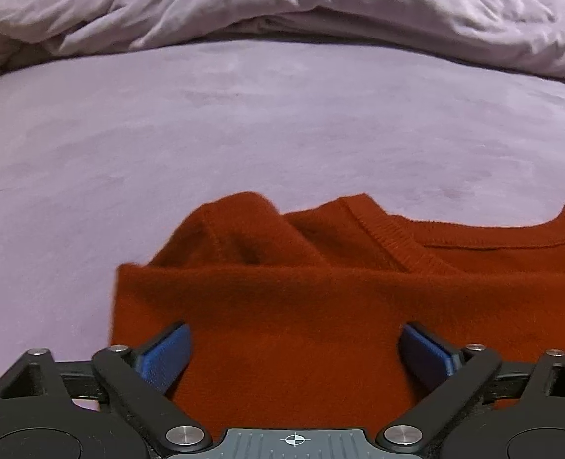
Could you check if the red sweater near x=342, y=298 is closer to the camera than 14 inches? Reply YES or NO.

YES

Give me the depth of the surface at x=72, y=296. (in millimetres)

approximately 180 millimetres

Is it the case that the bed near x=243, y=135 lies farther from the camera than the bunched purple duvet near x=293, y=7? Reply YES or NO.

NO

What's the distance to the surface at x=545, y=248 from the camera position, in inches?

approximately 7.5 inches

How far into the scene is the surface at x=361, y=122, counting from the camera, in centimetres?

approximately 32.9 centimetres

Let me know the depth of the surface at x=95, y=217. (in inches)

approximately 9.1 inches

